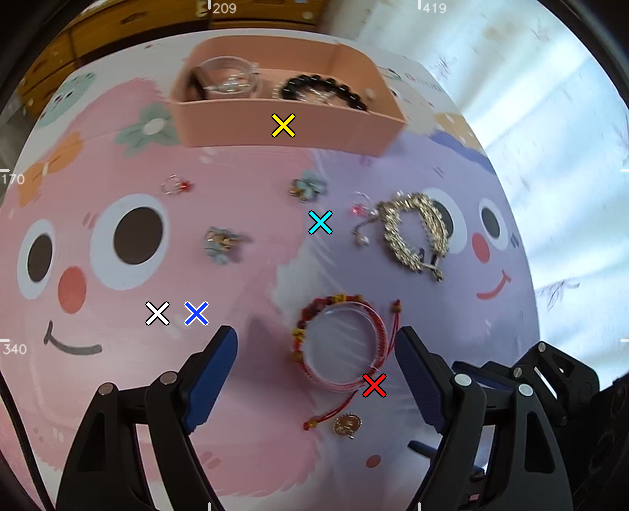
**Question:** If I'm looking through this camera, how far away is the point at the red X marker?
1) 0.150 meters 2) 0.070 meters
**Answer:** 1

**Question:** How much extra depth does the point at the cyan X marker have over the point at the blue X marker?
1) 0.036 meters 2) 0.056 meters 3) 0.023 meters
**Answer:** 1

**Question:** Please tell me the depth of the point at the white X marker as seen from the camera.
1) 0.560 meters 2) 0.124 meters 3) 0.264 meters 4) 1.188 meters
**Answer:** 2

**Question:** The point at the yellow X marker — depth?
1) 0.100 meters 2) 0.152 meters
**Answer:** 2

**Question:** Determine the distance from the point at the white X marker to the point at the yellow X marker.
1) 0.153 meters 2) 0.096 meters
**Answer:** 1

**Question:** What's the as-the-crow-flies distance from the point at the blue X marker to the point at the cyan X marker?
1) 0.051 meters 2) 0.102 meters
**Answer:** 2

